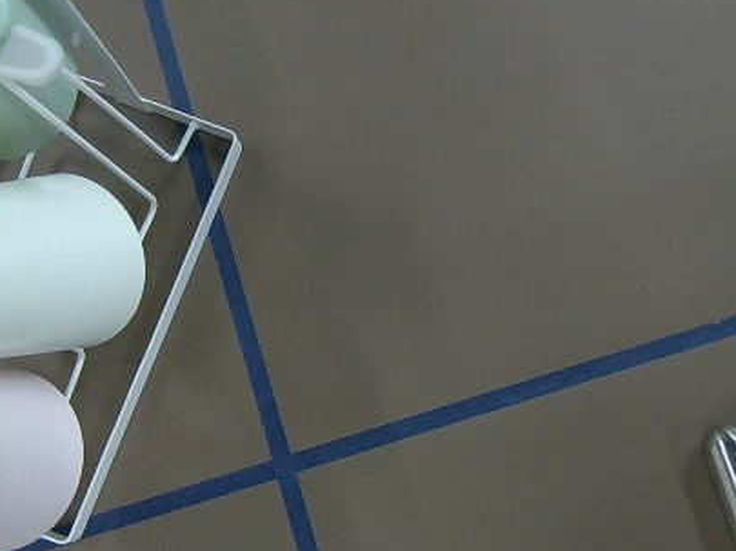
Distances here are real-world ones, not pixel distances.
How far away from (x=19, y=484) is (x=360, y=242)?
0.685 ft

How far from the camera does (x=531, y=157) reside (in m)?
0.46

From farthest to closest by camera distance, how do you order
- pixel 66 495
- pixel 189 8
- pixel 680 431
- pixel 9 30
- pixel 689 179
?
pixel 189 8 → pixel 689 179 → pixel 680 431 → pixel 66 495 → pixel 9 30

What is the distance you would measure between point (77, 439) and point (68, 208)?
0.10m

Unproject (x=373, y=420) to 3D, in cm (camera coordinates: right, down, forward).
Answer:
(0.3, 7.5, 43.1)

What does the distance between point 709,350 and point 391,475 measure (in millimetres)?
176

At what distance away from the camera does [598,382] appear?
1.406 feet

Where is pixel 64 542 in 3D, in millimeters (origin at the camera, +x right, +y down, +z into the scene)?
(-151, 133, 417)

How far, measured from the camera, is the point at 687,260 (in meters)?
0.44

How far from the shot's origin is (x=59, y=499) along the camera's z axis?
1.107 feet

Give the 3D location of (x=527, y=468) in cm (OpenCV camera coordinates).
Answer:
(8.1, 9.8, 42.1)

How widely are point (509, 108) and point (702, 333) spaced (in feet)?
0.52

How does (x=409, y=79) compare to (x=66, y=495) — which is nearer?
(x=66, y=495)

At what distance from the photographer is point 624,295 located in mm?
437

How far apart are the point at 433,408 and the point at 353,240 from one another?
0.322 ft

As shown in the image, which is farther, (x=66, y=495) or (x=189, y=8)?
(x=189, y=8)

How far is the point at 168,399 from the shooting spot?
0.44 metres

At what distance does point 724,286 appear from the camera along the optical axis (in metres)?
0.44

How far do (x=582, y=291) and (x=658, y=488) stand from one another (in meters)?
0.11

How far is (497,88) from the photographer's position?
46.5 centimetres

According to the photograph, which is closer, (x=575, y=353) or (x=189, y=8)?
(x=575, y=353)

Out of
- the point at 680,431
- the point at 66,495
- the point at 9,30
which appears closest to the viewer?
the point at 9,30

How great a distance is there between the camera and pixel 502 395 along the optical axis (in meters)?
0.43
